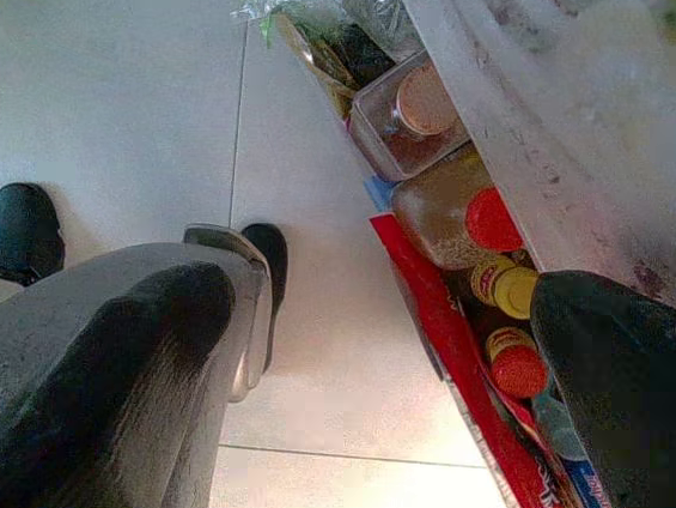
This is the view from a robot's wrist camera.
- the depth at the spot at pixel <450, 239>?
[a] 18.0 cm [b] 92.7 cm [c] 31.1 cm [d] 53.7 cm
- c
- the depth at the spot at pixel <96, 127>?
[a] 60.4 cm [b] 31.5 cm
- a
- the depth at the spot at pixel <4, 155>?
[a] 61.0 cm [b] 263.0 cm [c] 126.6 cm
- a
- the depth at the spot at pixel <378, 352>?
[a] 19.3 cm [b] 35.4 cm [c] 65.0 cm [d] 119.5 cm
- c
